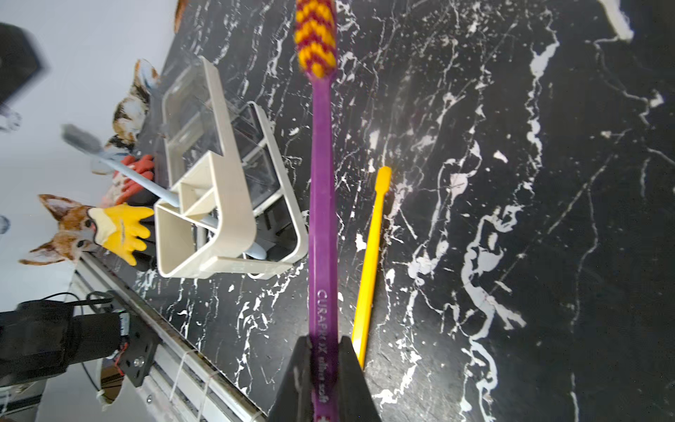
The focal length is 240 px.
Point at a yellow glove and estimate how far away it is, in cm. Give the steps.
Location: (116, 220)
Opposite edges: (113, 252), (122, 204)
Size in the image = √((122 - 113)² + (252 - 204)²) = 49 px
Real size ≈ 8.8 cm
Depth = focal length · real size / size in the image = 240 · 8.8 / 49 = 43.1 cm
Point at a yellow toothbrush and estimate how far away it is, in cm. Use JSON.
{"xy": [364, 304], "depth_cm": 20.8}
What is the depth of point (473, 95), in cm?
21.0
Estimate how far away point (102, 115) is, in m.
0.550
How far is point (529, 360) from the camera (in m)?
0.158
